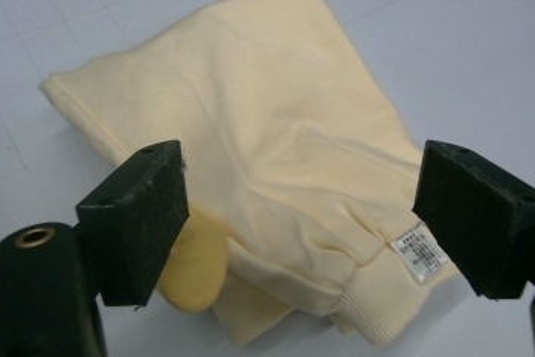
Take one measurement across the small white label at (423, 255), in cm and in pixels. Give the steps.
Actual size ≈ 2.0 cm
Edge pixels: (406, 233), (435, 272)
Apparent size = √((435 − 406)² + (272 − 233)²) = 49 px
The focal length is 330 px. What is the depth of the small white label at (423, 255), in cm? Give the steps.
Distance from the camera = focal length × actual size / apparent size = 330 × 2.0 / 49 = 13.5 cm
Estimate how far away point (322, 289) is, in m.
0.121
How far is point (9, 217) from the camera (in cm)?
17.0
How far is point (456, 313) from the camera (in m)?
0.178
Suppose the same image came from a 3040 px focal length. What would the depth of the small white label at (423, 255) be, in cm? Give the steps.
Distance from the camera = focal length × actual size / apparent size = 3040 × 2.0 / 49 = 124.1 cm
